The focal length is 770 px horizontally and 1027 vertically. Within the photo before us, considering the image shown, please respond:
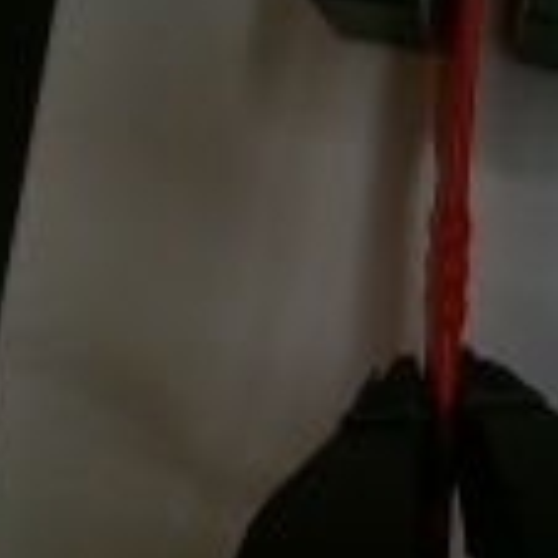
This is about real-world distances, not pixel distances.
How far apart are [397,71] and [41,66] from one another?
0.070 meters

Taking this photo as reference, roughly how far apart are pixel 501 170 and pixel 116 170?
0.075 m

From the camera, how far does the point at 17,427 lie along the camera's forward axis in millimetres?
165

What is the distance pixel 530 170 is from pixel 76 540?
105mm

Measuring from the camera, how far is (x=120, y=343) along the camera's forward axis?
0.522 feet

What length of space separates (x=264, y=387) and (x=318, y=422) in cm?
1.2

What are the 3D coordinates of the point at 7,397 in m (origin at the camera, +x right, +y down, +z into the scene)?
(-0.053, 0.018, 0.165)

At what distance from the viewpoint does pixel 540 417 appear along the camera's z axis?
0.321 feet

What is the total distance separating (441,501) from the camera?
0.382 feet

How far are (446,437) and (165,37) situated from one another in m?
0.080

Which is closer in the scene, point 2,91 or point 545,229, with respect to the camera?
point 545,229

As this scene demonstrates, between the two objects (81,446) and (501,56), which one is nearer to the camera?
(501,56)

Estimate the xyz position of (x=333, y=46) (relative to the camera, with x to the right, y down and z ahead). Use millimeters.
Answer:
(10, -33, 146)

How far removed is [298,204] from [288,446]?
35 millimetres

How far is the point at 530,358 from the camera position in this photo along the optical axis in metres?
0.141

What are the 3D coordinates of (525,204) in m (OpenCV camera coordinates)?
(0.046, -0.010, 0.140)

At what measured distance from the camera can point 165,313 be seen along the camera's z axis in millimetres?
157

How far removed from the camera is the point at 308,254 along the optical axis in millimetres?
150

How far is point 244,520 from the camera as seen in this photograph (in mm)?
155

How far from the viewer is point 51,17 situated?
0.521 ft
